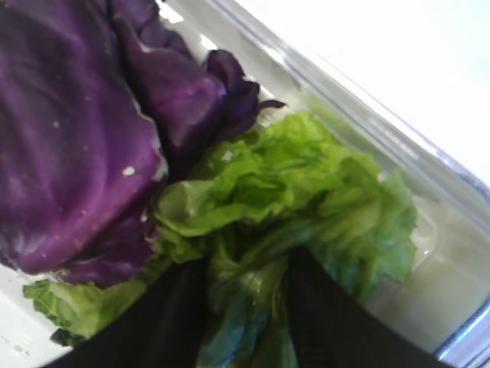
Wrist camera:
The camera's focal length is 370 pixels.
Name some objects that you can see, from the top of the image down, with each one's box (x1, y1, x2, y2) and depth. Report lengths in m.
- clear plastic container: [0, 0, 490, 368], 0.140 m
- purple cabbage: [0, 0, 280, 286], 0.103 m

